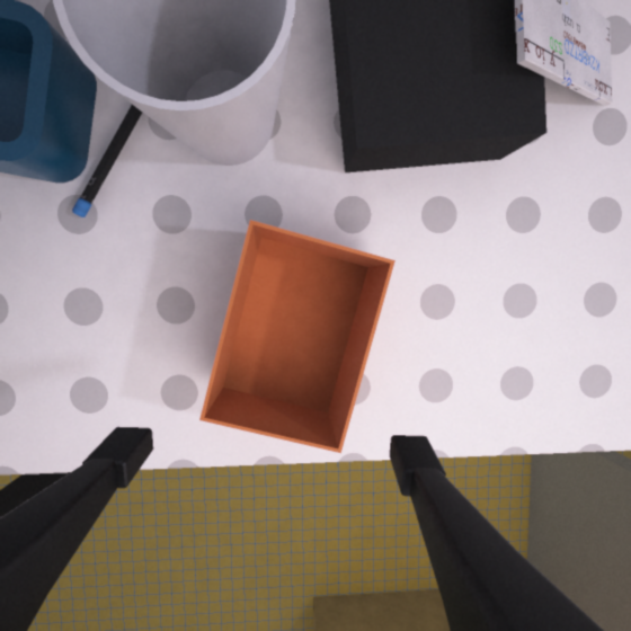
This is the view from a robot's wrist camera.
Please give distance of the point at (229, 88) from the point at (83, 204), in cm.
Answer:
11.0
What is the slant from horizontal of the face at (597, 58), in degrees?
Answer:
33
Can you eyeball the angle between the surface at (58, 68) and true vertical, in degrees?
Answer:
0
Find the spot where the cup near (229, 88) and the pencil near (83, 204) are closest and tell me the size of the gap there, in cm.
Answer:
1.4
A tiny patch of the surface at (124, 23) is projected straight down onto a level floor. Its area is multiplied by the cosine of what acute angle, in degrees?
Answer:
83
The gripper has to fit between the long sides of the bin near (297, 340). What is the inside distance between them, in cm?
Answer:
7.0
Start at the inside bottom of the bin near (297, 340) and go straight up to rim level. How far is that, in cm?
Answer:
5.5
